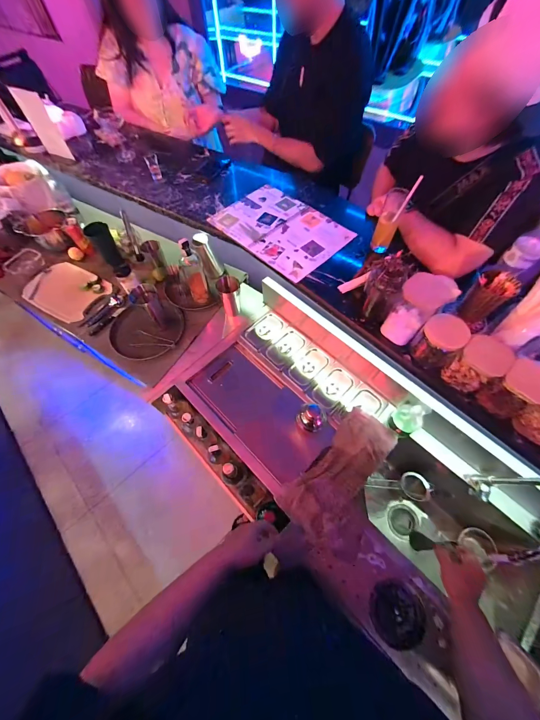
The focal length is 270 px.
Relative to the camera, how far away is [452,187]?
0.807m

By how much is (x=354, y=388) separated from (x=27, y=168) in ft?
5.975

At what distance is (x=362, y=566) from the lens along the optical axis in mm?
726

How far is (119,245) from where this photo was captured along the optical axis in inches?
45.97

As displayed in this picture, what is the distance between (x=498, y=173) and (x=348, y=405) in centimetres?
74.2

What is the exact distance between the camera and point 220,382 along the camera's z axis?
99.2 centimetres

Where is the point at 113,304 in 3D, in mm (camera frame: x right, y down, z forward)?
(-641, -227, 1120)

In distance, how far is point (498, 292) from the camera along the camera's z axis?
58.9 centimetres

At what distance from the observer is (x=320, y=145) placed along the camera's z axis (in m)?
1.314

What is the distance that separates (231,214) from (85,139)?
36.92 inches

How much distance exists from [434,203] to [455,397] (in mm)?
638

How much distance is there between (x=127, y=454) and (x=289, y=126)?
204.4cm

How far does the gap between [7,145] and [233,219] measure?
1.320 m

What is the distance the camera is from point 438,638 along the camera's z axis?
2.108 feet

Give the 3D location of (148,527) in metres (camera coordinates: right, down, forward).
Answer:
(-0.671, 0.928, 1.511)

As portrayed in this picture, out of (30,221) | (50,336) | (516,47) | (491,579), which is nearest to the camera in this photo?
(516,47)

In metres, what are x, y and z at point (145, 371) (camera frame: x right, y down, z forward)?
(-0.450, 0.040, 0.983)

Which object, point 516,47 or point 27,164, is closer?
point 516,47

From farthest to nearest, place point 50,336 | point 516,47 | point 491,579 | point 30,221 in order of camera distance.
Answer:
point 50,336 > point 30,221 > point 491,579 > point 516,47

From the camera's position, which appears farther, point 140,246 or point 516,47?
point 140,246

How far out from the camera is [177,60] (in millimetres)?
1276

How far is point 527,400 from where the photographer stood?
0.524 meters

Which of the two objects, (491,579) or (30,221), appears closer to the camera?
(491,579)
